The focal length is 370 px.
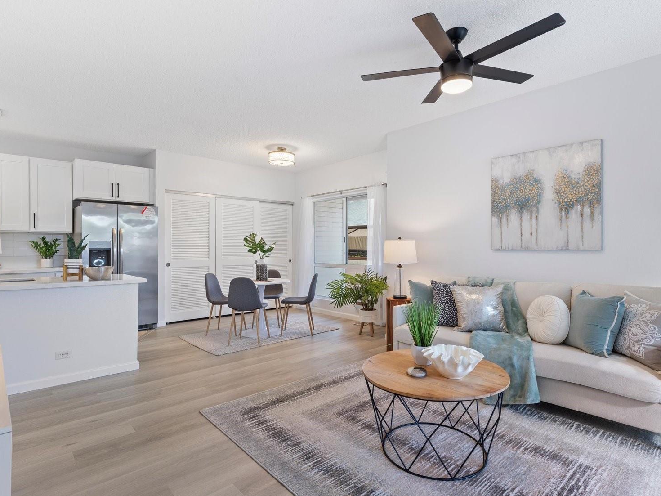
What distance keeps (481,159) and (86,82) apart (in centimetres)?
380

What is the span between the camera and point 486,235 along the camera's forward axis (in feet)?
12.5

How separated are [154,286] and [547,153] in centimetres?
521

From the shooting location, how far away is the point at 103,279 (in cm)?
353

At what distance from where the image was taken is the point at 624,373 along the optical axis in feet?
7.33

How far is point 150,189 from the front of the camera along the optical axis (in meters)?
5.67

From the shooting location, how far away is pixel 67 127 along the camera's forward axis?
4.53 metres

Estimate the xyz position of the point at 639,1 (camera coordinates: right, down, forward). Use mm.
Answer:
(1847, -1476, 2181)

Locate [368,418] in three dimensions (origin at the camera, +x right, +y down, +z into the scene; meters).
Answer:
(0.26, 1.17, 2.54)

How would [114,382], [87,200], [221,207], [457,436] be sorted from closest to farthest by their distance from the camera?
[457,436] → [114,382] → [87,200] → [221,207]

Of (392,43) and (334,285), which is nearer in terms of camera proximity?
(392,43)

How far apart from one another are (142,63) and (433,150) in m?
3.02

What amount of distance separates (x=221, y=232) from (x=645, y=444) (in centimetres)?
572

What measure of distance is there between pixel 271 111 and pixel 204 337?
9.64ft

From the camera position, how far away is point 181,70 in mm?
3030

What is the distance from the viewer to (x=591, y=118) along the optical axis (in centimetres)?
313

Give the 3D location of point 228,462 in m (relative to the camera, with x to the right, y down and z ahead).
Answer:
(-0.56, 1.19, 2.06)

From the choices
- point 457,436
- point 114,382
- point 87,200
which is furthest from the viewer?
point 87,200

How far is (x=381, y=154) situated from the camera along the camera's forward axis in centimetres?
556

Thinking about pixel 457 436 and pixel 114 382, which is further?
pixel 114 382

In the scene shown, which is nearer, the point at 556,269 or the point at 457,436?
the point at 457,436

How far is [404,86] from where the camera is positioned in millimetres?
3316

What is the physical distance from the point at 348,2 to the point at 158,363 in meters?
3.57
